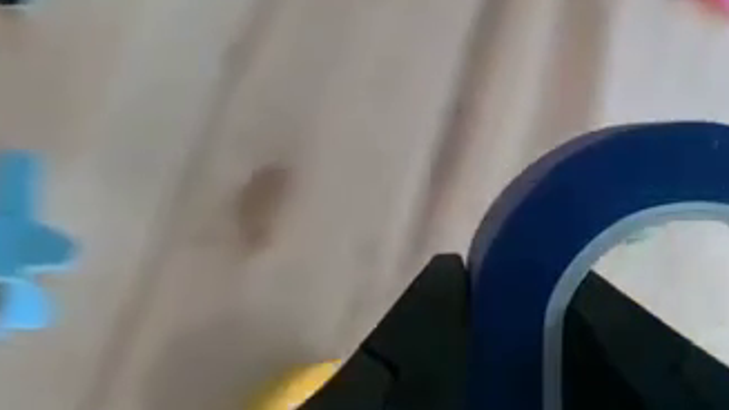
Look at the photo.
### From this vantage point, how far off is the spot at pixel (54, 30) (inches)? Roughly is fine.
Roughly 10 in.

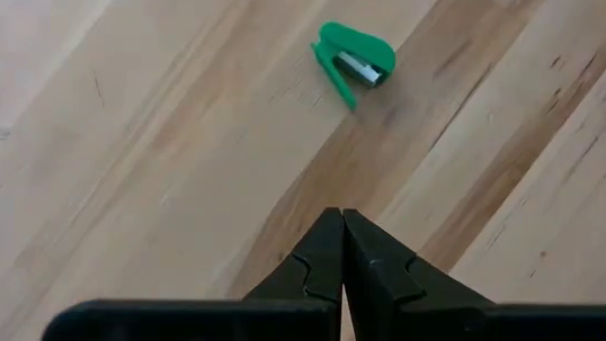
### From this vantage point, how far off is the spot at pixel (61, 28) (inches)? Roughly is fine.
Roughly 8 in.

